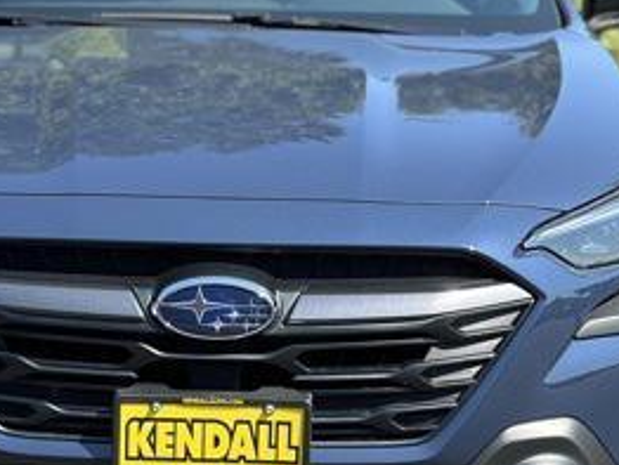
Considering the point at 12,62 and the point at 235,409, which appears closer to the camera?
the point at 235,409

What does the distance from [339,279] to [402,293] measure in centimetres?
12

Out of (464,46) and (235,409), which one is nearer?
(235,409)

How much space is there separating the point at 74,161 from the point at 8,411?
0.50m

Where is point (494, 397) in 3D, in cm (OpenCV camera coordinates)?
(34, 30, 400)

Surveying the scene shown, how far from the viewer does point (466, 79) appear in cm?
477

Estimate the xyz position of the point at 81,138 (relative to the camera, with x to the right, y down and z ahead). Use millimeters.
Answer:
(-445, -184, 4267)

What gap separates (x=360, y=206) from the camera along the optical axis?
404cm

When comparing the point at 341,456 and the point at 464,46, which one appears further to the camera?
the point at 464,46

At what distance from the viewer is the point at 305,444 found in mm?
3950

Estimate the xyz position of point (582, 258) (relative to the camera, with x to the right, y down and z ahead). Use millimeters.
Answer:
(506, 48, 4100)

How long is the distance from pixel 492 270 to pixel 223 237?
0.50m

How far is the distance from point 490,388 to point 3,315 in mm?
892

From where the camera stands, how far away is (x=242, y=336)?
3.94 m

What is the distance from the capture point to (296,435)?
3.94 meters

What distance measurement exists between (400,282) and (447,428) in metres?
0.28

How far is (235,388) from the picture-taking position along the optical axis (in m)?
3.99

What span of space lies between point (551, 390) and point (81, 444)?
33.9 inches

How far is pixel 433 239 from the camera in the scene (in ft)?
13.1

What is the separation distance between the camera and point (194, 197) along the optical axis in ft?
13.2

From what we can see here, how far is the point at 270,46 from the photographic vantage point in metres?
4.99
